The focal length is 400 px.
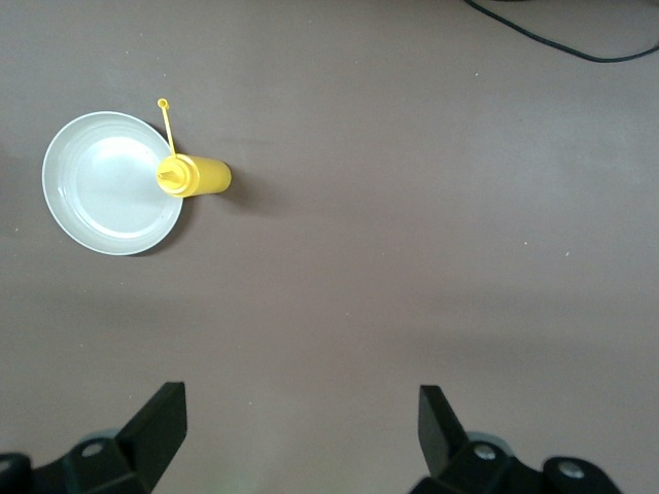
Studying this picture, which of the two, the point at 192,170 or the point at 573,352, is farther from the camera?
the point at 573,352

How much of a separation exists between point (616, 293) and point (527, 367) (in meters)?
0.172

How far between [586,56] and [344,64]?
331 mm

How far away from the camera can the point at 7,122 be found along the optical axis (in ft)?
1.853

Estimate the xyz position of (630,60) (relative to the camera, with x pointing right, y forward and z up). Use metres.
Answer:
(0.409, 0.542, 0.259)

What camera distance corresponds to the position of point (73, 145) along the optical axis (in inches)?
21.81

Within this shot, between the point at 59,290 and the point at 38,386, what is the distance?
166 mm

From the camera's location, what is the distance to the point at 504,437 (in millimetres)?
634

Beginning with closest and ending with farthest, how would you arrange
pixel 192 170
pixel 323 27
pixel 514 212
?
pixel 192 170, pixel 323 27, pixel 514 212

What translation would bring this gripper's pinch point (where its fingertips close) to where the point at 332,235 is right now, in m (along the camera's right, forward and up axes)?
(0.011, 0.420, 0.080)

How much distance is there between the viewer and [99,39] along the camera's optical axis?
21.47 inches

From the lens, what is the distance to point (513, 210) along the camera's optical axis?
576 millimetres

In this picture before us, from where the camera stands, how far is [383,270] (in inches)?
23.29

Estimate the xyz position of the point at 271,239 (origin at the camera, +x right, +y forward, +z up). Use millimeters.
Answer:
(-89, 586, 14)

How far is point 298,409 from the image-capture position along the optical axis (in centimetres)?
63.0

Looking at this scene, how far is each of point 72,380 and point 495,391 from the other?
66.9 centimetres

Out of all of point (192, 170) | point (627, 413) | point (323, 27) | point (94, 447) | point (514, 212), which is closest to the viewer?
point (94, 447)

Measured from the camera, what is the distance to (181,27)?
21.30 inches

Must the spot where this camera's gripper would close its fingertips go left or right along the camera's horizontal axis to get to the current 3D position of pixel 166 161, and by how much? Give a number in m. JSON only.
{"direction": "left", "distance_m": 0.164}

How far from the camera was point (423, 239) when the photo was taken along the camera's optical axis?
58.4 cm

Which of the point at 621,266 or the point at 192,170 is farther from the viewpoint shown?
the point at 621,266

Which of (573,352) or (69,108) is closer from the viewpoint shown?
(69,108)

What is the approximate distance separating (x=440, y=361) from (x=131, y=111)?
1.921 ft

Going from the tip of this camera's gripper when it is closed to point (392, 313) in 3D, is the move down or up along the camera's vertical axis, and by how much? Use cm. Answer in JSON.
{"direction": "down", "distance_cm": 3.8}

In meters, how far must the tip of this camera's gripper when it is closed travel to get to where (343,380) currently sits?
0.480

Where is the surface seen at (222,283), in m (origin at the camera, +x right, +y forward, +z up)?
(-0.164, 0.598, -0.052)

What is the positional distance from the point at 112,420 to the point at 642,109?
922 millimetres
